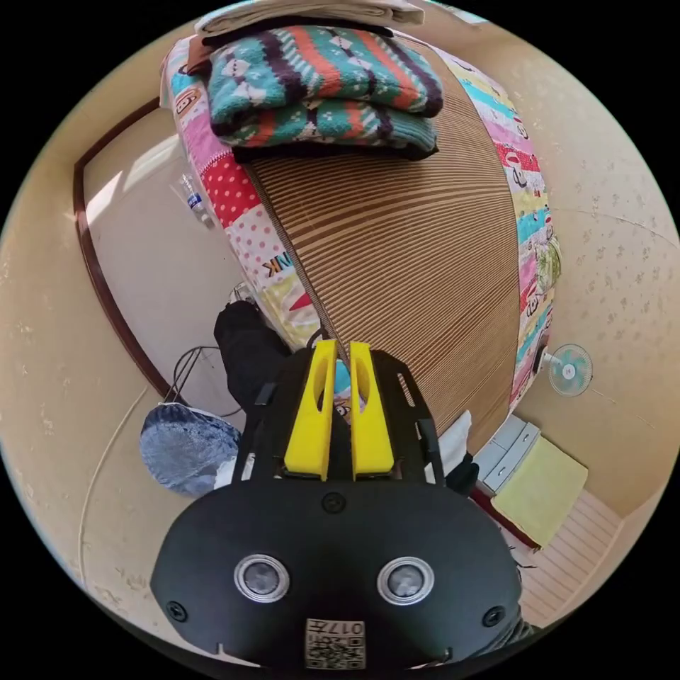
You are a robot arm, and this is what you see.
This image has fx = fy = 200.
Compute the depth of the spot at (x=501, y=445) in camera coordinates.
1509 millimetres
Compute the depth of the spot at (x=348, y=505) in camera coordinates.
45 millimetres
Compute the depth of the spot at (x=386, y=244) in camera coordinates.
339 millimetres
Compute the depth of the spot at (x=321, y=195) in camera coordinates.
271 millimetres
